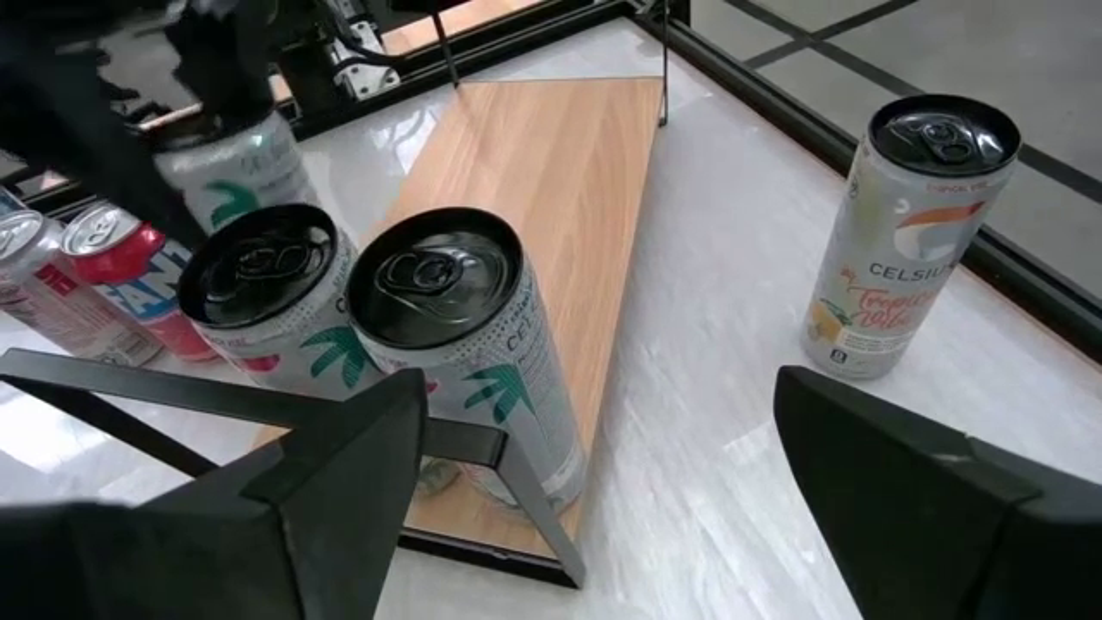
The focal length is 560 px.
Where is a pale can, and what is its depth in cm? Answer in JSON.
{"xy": [904, 241], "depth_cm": 24.5}
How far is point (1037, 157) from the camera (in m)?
1.502
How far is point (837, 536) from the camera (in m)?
0.086
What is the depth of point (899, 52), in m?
1.917
